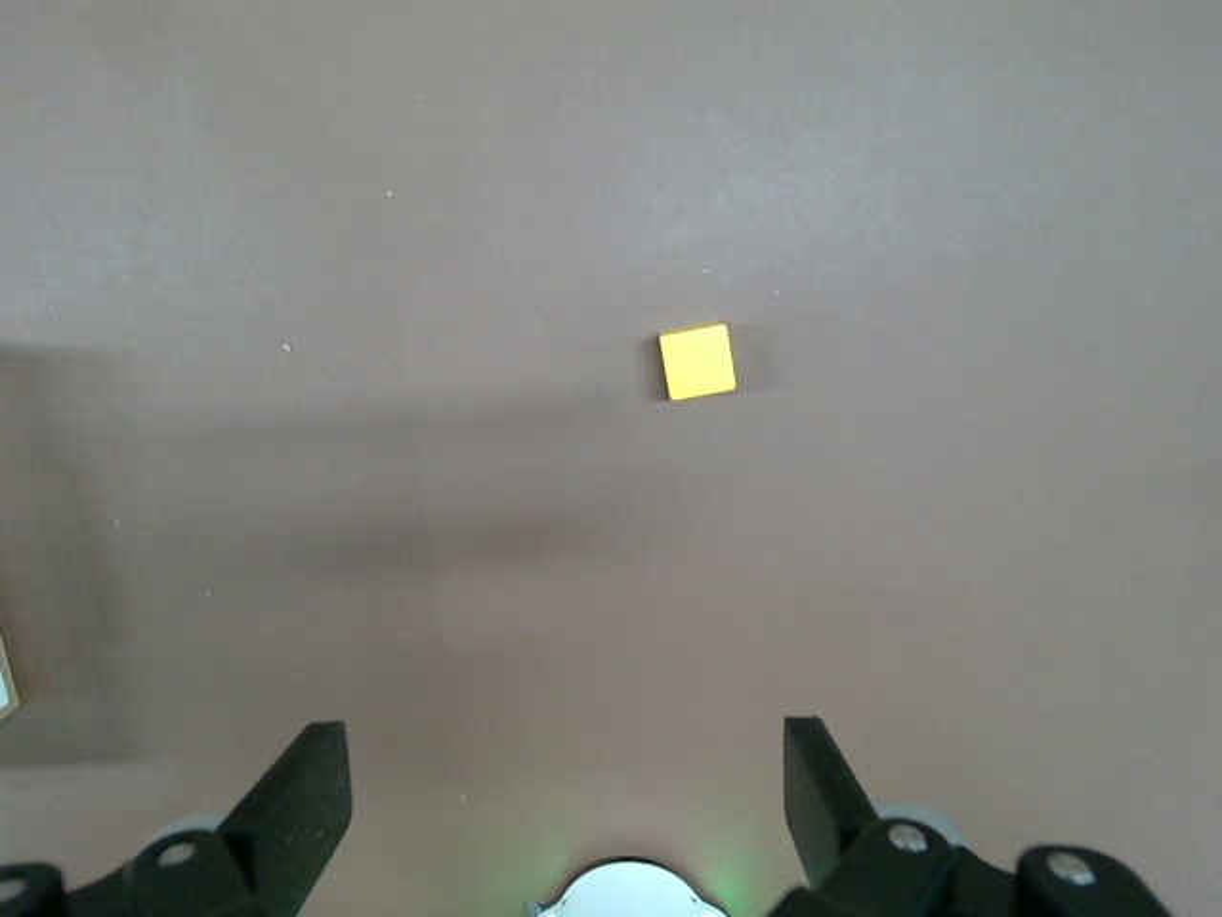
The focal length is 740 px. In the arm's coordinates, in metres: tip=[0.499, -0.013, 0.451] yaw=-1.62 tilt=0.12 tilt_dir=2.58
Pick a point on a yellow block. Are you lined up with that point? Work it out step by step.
Yellow block: pixel (697, 362)
Where the gripper would land: (629, 412)
Gap right in the image: about 0.053 m
Gap up in the image: about 0.045 m
Image right, in the arm's axes = (cos(yaw), sin(yaw)) = (cos(-1.62), sin(-1.62)) = (-0.049, -0.999)
Image up, in the arm's axes = (-sin(yaw), cos(yaw)) = (0.999, -0.049)
Move = gap right * image right + gap up * image up = 0.053 * (-0.049, -0.999) + 0.045 * (0.999, -0.049) = (0.042, -0.055) m
Target = tip + move = (0.499, -0.013) + (0.042, -0.055) = (0.541, -0.068) m
Length of the move = sqrt(0.042^2 + (-0.055)^2) = 0.069 m
Lined up (within 0.02 m)? 0.069 >= 0.02, so no
